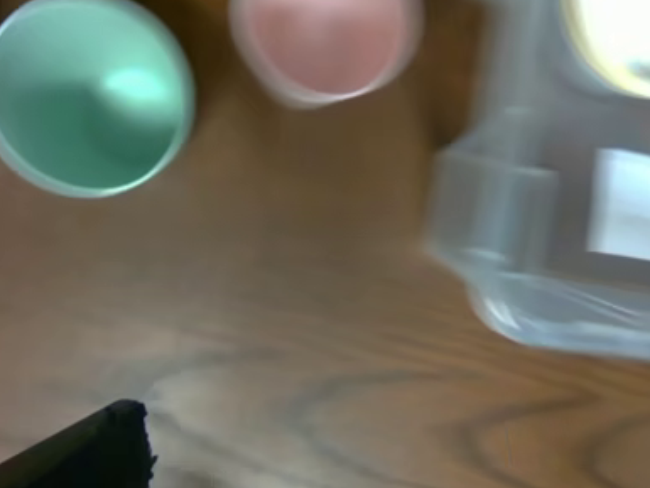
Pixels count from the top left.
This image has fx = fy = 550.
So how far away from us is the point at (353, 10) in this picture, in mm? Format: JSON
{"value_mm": 268}

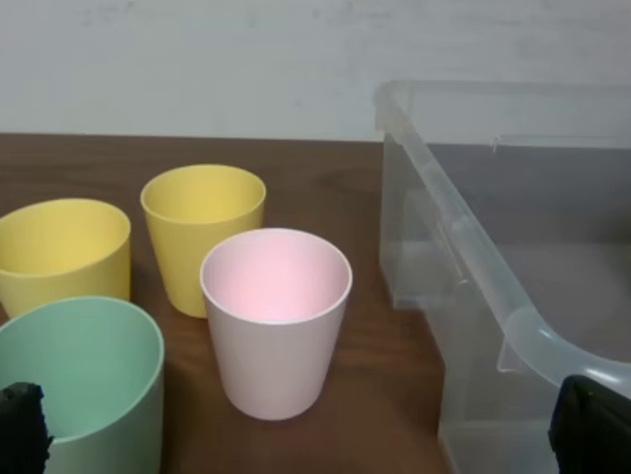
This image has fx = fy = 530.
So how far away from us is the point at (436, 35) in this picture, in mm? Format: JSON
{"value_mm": 539}

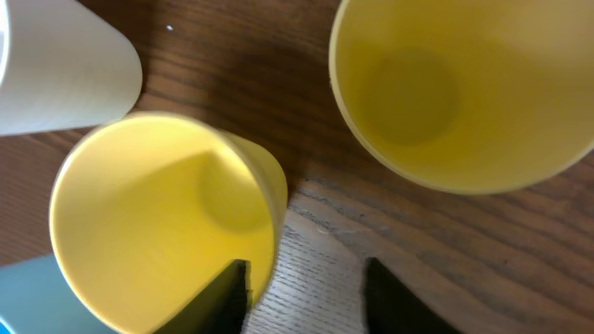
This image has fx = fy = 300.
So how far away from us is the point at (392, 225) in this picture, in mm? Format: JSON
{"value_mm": 170}

